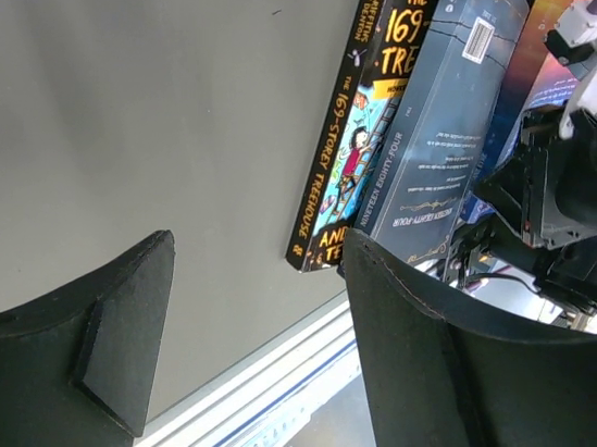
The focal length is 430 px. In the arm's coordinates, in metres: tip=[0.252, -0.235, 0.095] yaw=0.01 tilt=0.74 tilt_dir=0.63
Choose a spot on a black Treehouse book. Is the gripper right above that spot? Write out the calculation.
Black Treehouse book: pixel (363, 110)
Spot straight below the gripper: (158, 165)
Offset right in the picture ≈ 0.126 m
Offset up in the picture ≈ 0.009 m
Picture right, in the arm's axes = (cos(yaw), sin(yaw)) = (cos(0.01), sin(0.01)) = (1.000, 0.010)
Picture up, in the arm's axes = (-sin(yaw), cos(yaw)) = (-0.010, 1.000)
Move = offset right * picture right + offset up * picture up = 0.126 * (1.000, 0.010) + 0.009 * (-0.010, 1.000) = (0.126, 0.010) m
New position = tip + move = (0.252, -0.235) + (0.126, 0.010) = (0.378, -0.225) m
Length of the move = sqrt(0.126^2 + 0.010^2) = 0.126 m
Lined up (within 0.02 m)? 0.126 >= 0.02, so no
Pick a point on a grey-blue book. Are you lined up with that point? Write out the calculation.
Grey-blue book: pixel (445, 110)
Spot straight below the gripper: (158, 165)
Offset right in the picture ≈ 0.183 m
Offset up in the picture ≈ 0.003 m
Picture right, in the arm's axes = (cos(yaw), sin(yaw)) = (cos(0.01), sin(0.01)) = (1.000, 0.010)
Picture up, in the arm's axes = (-sin(yaw), cos(yaw)) = (-0.010, 1.000)
Move = offset right * picture right + offset up * picture up = 0.183 * (1.000, 0.010) + 0.003 * (-0.010, 1.000) = (0.183, 0.005) m
New position = tip + move = (0.252, -0.235) + (0.183, 0.005) = (0.435, -0.230) m
Length of the move = sqrt(0.183^2 + 0.005^2) = 0.183 m
Lined up (within 0.02 m)? 0.183 >= 0.02, so no
